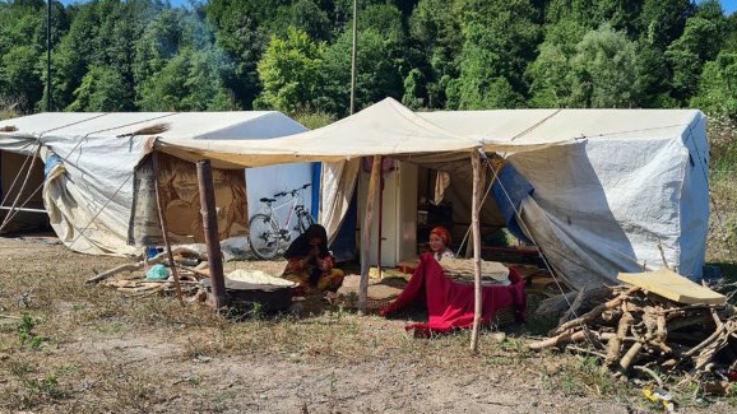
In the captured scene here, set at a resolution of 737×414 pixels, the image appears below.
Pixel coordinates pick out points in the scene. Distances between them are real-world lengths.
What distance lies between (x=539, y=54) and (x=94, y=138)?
33650 mm

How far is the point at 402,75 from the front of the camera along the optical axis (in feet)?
145

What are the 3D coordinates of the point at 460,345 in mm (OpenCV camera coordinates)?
(754, 1131, 5754)

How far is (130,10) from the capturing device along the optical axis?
59719 mm

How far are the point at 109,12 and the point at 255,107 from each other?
2457cm

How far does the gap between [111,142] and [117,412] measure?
778cm

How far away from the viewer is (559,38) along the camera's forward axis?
4100 cm

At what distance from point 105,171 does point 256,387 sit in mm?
7566

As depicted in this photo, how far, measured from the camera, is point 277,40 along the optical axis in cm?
4216

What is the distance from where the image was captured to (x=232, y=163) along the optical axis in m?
8.31

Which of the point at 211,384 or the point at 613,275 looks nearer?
the point at 211,384

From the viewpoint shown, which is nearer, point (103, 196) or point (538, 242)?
point (538, 242)

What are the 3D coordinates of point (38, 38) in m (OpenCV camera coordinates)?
(-25.61, -13.09, 56.30)

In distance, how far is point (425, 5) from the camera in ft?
172

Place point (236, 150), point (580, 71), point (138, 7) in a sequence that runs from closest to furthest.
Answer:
point (236, 150), point (580, 71), point (138, 7)

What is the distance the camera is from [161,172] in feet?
25.0

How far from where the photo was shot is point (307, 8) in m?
52.6

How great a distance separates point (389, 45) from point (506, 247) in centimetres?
3540

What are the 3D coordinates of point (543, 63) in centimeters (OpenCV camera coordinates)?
(931, -765, 3748)

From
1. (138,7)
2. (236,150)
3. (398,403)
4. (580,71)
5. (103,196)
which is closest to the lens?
(398,403)

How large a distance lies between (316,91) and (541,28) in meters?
15.3

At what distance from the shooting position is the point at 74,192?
38.7 feet

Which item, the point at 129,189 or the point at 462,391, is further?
the point at 129,189
